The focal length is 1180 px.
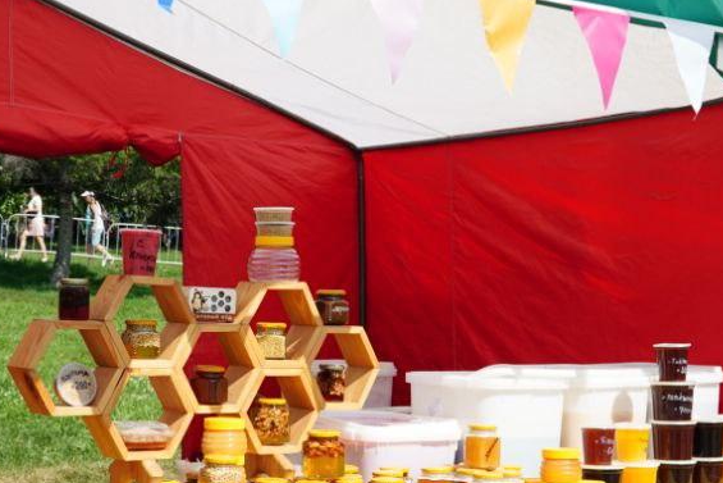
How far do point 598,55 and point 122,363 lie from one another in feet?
4.39

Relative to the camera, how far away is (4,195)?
15825 mm

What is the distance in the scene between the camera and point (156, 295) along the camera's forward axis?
2.97m

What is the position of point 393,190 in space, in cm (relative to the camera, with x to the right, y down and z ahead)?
(14, -23, 538)

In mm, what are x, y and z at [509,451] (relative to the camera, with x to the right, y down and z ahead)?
(400, 570, 3220)

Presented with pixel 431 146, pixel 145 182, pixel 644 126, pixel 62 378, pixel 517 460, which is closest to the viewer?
pixel 62 378

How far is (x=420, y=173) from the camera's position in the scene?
5261 millimetres

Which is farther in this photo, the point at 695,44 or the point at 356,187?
the point at 356,187

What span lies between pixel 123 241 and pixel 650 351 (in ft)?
7.01

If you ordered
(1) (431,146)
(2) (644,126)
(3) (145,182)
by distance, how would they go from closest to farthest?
(2) (644,126)
(1) (431,146)
(3) (145,182)

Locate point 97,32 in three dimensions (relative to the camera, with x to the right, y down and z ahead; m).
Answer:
(-1.02, -0.80, 4.55)

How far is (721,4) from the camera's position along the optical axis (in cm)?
306

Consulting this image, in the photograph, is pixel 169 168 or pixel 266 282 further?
pixel 169 168

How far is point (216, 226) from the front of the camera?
4.91 m

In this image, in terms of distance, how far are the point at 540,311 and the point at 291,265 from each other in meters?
1.87

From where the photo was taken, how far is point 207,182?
192 inches

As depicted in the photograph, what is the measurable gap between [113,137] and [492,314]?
1.71 meters

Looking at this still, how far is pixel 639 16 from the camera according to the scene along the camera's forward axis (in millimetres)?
2947

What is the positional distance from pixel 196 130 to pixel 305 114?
541 millimetres

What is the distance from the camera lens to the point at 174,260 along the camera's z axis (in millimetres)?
17893

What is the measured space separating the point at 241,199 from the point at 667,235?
177 centimetres

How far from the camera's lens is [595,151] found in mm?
4486
